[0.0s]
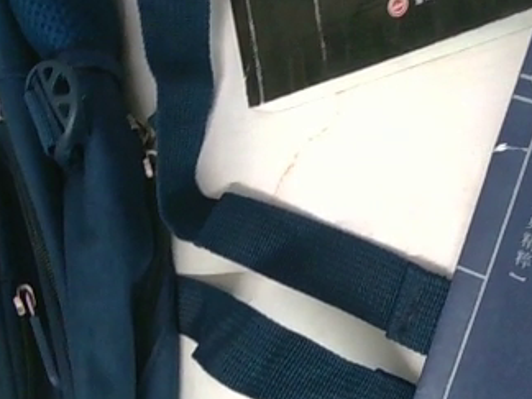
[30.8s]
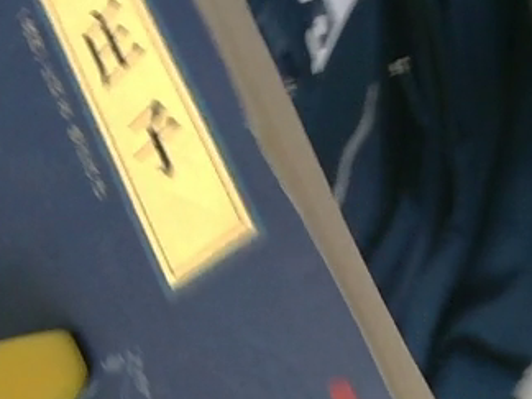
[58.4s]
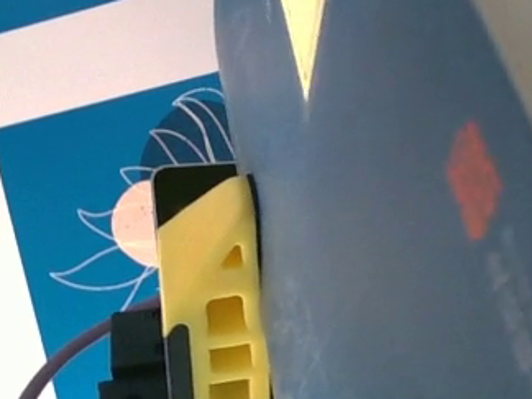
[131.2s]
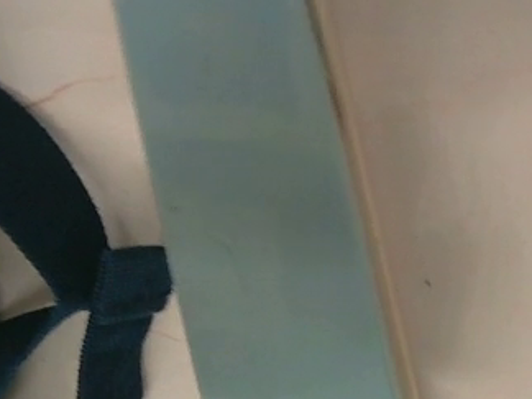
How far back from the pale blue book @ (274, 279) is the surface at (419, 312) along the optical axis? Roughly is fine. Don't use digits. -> five centimetres
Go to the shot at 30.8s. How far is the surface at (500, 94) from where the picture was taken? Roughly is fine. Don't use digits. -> twenty-nine centimetres
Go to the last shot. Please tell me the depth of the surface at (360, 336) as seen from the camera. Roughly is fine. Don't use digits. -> eleven centimetres
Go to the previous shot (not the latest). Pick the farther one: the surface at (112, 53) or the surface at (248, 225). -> the surface at (112, 53)
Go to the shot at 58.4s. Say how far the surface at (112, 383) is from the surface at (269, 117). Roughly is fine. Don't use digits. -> twelve centimetres
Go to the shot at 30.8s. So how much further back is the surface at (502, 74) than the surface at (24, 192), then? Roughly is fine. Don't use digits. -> ten centimetres
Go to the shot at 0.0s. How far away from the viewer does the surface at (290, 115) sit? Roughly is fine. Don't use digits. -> twenty-three centimetres
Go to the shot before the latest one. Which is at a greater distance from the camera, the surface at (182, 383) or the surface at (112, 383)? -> the surface at (112, 383)
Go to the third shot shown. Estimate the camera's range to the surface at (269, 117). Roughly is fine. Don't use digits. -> thirteen centimetres
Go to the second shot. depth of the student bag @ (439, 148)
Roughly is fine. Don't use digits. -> thirty centimetres
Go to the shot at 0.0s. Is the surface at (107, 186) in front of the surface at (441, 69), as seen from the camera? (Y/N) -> N
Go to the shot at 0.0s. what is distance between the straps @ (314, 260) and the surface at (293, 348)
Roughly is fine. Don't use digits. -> three centimetres
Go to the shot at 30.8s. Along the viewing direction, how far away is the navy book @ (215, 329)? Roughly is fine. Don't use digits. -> fifteen centimetres
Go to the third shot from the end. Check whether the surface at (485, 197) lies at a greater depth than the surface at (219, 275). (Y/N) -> Y
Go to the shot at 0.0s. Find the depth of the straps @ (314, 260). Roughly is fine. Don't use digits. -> twenty-two centimetres
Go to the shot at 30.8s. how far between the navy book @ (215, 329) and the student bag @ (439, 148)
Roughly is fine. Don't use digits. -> nineteen centimetres
